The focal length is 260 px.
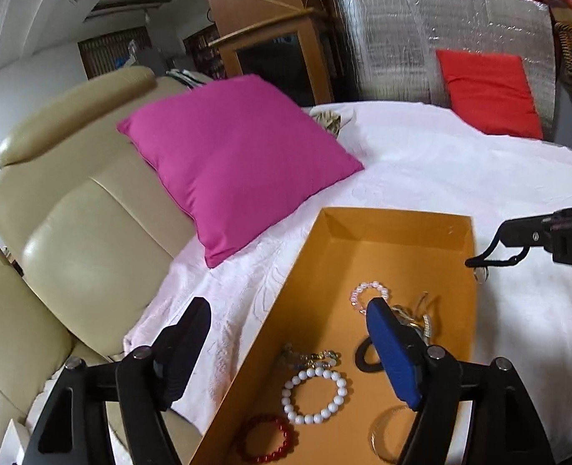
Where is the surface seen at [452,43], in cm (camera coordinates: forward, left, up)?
(66.3, -67.8, 77.5)

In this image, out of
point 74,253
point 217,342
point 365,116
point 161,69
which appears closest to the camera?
point 217,342

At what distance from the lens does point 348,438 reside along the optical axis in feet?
0.600

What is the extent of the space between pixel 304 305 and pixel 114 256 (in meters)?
0.330

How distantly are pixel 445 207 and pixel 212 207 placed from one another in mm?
387

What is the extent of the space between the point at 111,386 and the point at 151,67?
4.594m

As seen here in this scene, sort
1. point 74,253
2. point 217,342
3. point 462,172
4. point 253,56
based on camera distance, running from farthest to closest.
point 253,56 → point 462,172 → point 74,253 → point 217,342

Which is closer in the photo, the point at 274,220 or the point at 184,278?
the point at 184,278

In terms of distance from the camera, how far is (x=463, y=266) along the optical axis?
0.268m

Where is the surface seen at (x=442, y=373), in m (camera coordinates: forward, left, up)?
(0.060, -0.049, -0.044)

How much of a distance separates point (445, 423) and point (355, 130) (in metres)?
0.694

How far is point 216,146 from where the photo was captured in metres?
0.410

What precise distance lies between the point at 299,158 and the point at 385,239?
23.2 centimetres

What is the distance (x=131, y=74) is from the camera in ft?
1.735

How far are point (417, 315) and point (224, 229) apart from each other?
1.014 feet

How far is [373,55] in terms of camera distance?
0.860 meters

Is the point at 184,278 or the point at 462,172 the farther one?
the point at 462,172

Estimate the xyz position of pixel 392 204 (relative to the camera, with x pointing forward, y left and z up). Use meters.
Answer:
(0.417, -0.186, 0.049)

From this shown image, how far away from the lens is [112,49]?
106.21 inches

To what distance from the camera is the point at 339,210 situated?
33.6 cm

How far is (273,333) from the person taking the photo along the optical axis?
261 millimetres

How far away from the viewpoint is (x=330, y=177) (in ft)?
1.690

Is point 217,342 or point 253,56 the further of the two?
point 253,56
